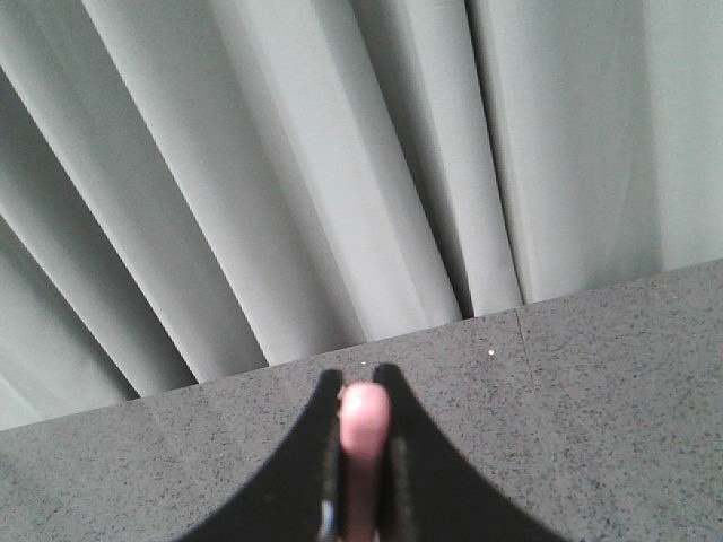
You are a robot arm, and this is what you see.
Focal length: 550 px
- Which is the more distant of the spot at pixel x=37, y=276 and the spot at pixel x=716, y=97?
- The spot at pixel x=37, y=276.
- In terms of depth, which comes first from the camera: the spot at pixel x=142, y=43 or the spot at pixel x=541, y=480?
- The spot at pixel x=541, y=480.
- Roughly how much farther back than the spot at pixel x=542, y=22 is the spot at pixel x=616, y=194?
- 7.2cm.
- Can you tell how far the spot at pixel x=406, y=202 is from the camera?
- 43.6cm.
- Kindly provide the distance between the spot at pixel x=716, y=97 and the spot at pixel x=142, y=43.
- 41.0cm.
